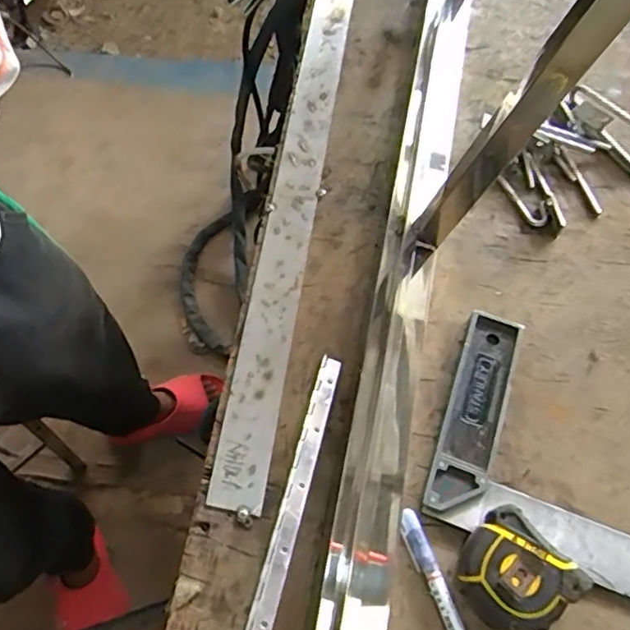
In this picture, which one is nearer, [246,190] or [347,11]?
[347,11]

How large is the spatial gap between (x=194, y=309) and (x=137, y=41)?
1.026 m

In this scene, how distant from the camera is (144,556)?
113.8cm

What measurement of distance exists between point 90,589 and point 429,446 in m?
0.866

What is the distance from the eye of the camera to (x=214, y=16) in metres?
1.930

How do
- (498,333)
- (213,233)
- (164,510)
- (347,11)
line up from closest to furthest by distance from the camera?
(498,333) → (347,11) → (164,510) → (213,233)

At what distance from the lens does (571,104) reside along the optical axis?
27.86 inches

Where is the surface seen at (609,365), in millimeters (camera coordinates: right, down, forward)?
(259, 44, 580)

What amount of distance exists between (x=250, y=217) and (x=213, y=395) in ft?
1.459

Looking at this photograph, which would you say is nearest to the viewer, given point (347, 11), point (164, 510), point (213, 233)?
point (347, 11)

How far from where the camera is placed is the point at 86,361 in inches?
25.24

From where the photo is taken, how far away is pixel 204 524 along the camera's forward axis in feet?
1.569

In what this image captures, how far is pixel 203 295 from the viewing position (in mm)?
1407

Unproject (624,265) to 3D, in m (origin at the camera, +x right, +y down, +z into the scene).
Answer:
(0.297, -0.049, 0.632)

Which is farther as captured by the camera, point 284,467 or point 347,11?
point 347,11

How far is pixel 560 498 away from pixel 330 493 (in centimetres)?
18.3

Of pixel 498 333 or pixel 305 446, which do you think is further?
pixel 498 333

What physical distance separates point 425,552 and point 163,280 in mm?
1083

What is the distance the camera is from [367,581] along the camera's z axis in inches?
18.76

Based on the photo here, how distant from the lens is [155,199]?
60.37 inches

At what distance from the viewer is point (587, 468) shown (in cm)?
53.0

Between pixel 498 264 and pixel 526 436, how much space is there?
169 mm

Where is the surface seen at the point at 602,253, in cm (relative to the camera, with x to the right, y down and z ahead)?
(27.8, -6.2, 63.5)
